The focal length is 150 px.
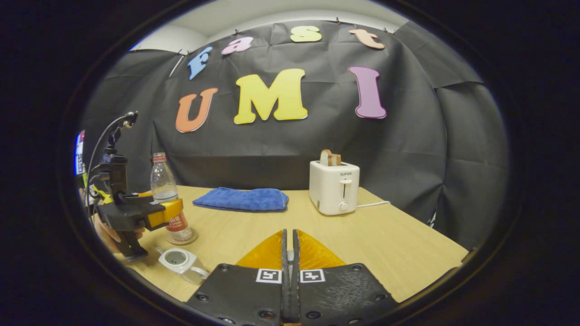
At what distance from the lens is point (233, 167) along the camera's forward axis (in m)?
0.742

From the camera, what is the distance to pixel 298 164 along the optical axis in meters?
0.677

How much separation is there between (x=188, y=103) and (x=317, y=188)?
1.007 meters

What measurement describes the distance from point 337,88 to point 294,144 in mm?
364

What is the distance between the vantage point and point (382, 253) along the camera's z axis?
0.729ft

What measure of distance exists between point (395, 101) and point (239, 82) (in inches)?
32.47

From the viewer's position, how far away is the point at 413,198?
0.571 m

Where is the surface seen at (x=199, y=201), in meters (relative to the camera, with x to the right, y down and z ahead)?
(-0.354, 0.112, 0.521)

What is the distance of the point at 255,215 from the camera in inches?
18.11

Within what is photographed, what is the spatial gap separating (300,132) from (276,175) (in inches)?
10.09

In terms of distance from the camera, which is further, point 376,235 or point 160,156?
point 376,235

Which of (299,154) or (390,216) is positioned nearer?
(390,216)

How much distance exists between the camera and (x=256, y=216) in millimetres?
456

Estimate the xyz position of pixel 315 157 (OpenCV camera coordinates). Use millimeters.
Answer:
(126, -98, 650)

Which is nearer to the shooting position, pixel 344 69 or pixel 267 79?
pixel 344 69

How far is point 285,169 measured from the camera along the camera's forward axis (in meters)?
0.698

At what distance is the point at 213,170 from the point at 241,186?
0.649 feet

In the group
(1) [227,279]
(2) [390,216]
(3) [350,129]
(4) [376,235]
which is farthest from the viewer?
(3) [350,129]

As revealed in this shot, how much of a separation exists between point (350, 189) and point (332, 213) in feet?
0.341

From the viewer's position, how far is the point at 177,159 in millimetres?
801

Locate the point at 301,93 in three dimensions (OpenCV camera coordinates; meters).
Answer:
(0.066, -0.438, 0.589)

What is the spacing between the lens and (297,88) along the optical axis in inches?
23.14

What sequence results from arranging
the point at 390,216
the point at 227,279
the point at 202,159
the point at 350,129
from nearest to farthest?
1. the point at 227,279
2. the point at 390,216
3. the point at 350,129
4. the point at 202,159
